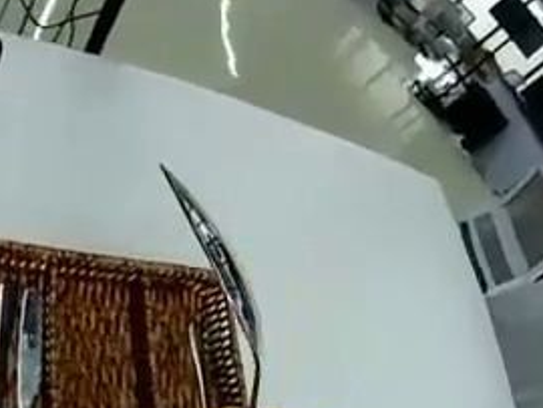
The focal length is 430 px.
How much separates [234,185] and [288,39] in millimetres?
2913

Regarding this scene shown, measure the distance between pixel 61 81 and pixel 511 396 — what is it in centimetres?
101.3

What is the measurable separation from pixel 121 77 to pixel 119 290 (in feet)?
1.02

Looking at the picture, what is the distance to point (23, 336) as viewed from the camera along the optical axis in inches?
11.84

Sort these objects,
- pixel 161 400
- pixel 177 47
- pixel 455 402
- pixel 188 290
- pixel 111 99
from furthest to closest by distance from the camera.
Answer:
1. pixel 177 47
2. pixel 455 402
3. pixel 111 99
4. pixel 188 290
5. pixel 161 400

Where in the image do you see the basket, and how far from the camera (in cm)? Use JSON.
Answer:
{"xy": [101, 356], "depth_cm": 33.5}

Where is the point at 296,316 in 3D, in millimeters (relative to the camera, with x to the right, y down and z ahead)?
(32, 139, 514)

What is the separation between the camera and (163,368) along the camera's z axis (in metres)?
0.36

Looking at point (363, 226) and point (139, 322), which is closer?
point (139, 322)

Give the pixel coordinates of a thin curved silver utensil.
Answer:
(220,258)

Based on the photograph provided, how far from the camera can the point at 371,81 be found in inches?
145.00

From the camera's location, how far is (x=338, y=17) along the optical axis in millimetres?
4227

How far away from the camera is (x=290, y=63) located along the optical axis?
2.95 m

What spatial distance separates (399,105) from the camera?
3.78 m

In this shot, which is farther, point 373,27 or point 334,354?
point 373,27

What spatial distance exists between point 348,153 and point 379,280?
0.26m

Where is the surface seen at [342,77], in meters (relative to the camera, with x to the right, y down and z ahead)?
(0.593, -1.041, 3.352)

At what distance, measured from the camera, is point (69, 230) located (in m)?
0.39

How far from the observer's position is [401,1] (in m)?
5.06
